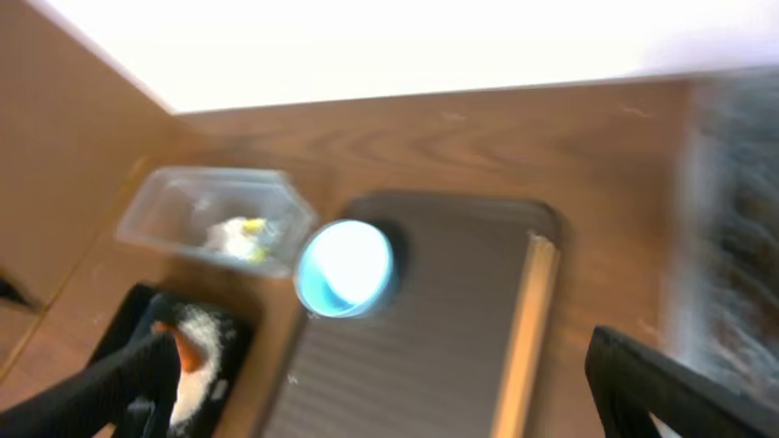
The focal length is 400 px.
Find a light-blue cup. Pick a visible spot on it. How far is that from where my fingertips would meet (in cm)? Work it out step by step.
Where the fingertips would meet: pixel (385, 362), depth ≈ 9.5 cm
Light-blue cup: pixel (347, 263), depth ≈ 51.2 cm
Ahead = object depth − fingertip depth = 51.2 − 9.5 = 41.7 cm
Right of the fingertips ≈ -4.9 cm
Down from the fingertips ≈ 2.5 cm
Total distance = √(ahead² + right² + down²) = √(41.7² + (-4.9)² + 2.5²) = 42.1 cm
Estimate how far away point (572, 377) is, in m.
0.36
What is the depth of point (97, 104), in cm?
83.6
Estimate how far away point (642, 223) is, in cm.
39.9
